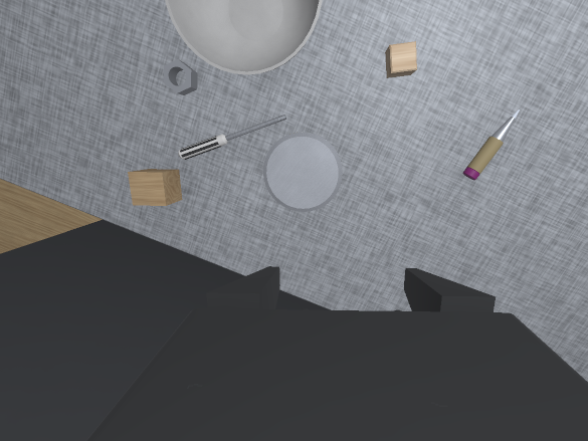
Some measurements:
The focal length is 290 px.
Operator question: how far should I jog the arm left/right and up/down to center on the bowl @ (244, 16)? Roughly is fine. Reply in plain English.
About 102 mm left and 214 mm up.
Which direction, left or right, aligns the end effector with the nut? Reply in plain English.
The nut? left.
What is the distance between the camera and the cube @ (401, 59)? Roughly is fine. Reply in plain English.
Close to 313 mm.
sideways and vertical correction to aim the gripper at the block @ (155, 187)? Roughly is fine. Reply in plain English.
Translate 212 mm left and 23 mm up.
